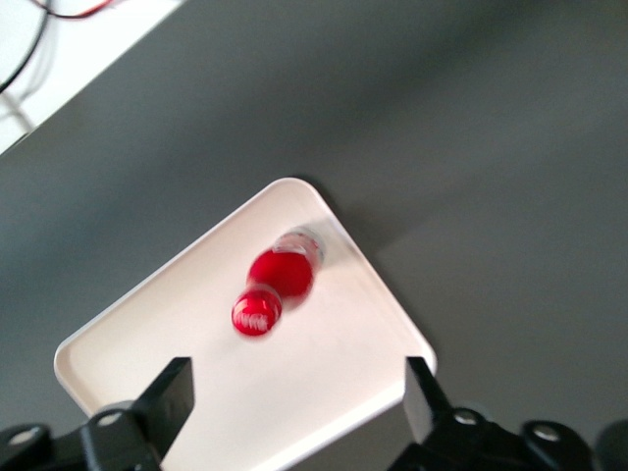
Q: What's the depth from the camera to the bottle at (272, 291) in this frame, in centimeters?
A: 24.9cm.
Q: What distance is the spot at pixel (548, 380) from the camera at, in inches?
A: 15.4in.
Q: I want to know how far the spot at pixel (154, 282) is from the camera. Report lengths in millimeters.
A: 401mm.
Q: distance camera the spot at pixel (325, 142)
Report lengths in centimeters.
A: 36.8cm.
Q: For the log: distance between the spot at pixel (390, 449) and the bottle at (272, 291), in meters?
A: 0.284m.
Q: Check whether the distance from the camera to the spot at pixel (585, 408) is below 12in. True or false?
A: False.
